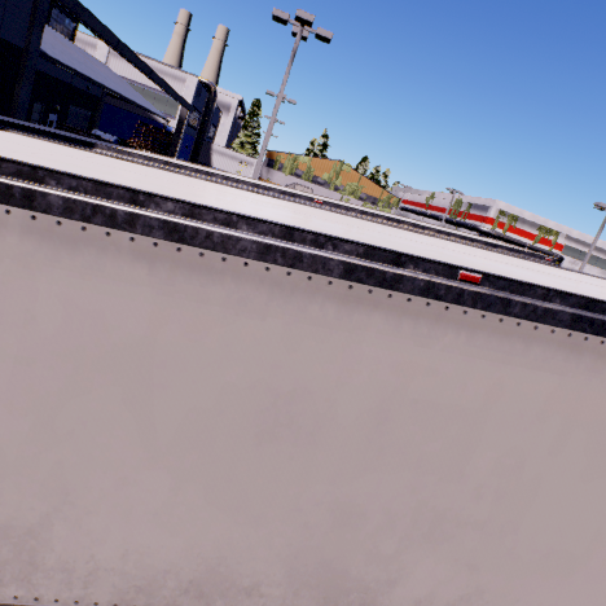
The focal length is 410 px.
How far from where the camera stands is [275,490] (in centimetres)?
273

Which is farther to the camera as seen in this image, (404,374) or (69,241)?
(404,374)

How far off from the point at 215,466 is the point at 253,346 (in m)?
0.82

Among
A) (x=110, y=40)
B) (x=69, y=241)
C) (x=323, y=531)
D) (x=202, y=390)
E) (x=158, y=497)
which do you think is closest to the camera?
(x=69, y=241)

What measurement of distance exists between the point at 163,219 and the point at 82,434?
1.35m

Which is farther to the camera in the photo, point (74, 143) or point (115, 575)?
point (74, 143)

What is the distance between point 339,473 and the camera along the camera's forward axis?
2.74m

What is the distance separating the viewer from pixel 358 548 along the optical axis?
2.94 metres

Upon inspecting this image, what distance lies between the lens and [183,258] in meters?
2.21

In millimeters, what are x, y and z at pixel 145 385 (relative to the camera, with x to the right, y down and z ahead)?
(-896, 457, 2415)

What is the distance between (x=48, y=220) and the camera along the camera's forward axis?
6.83 ft

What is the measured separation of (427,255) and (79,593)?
10.2ft

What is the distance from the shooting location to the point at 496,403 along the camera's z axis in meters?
2.70

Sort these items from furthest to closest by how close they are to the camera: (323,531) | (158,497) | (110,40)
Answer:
(110,40), (323,531), (158,497)

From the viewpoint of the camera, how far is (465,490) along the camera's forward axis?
114 inches

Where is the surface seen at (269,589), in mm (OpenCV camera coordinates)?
(-223, 1916, 2971)

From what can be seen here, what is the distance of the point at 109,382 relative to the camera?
2.39 metres

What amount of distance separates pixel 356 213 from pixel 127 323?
18.3 ft

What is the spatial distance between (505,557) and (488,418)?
1159mm

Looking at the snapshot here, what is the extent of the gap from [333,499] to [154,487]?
3.67 feet

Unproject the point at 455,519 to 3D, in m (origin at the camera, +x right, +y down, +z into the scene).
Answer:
(1.04, 1.46, 2.95)

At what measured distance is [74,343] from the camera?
2.30 metres

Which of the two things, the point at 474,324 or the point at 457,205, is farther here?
the point at 457,205
